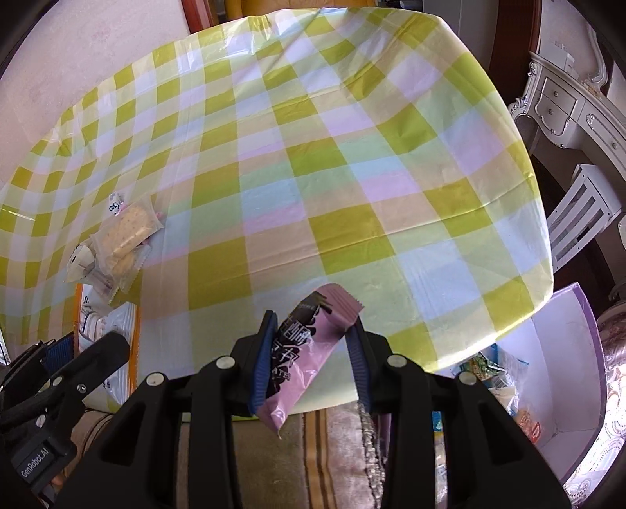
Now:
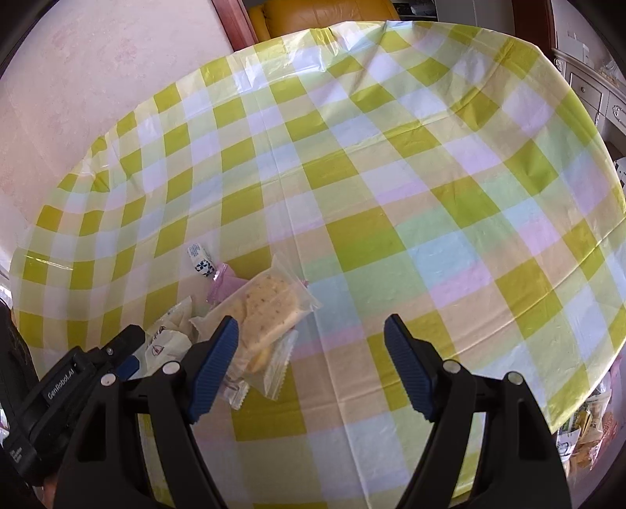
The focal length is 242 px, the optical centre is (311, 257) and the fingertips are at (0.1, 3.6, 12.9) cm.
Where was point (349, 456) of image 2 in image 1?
[158, 336]
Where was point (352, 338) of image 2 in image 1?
[180, 253]
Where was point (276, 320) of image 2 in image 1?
[131, 233]
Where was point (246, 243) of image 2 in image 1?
[145, 191]
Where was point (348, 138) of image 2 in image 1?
[245, 111]
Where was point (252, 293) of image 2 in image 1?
[124, 217]
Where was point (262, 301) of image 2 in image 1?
[127, 221]
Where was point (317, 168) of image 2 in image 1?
[211, 135]
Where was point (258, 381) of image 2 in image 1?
[119, 279]
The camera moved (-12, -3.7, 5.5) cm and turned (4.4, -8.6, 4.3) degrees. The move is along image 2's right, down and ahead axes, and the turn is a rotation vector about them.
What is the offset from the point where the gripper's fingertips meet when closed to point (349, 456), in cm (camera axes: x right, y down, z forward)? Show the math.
Match in image 1: (158, 336)
Lens distortion: too large to triangulate
Estimated depth ≈ 11.7 cm
Right of the camera ≈ 2.5 cm
Down from the camera ≈ 13.0 cm
From the fingertips = (right, down, depth) - fingertips = (2.5, 13.0, 11.7) - (0.1, 3.6, 12.9) = (2.4, 9.4, -1.2) cm
If I closed now, would that point be between the fingertips? no
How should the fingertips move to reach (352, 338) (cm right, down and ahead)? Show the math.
Match in image 1: (180, 253)
Lens distortion: too large to triangulate
Estimated depth ≈ 16.4 cm
Right of the camera ≈ 2.9 cm
Down from the camera ≈ 5.7 cm
From the fingertips = (right, down, depth) - fingertips = (2.9, 5.7, 16.4) - (0.1, 3.6, 12.9) = (2.8, 2.1, 3.5) cm
If I closed now, would that point be between the fingertips? no
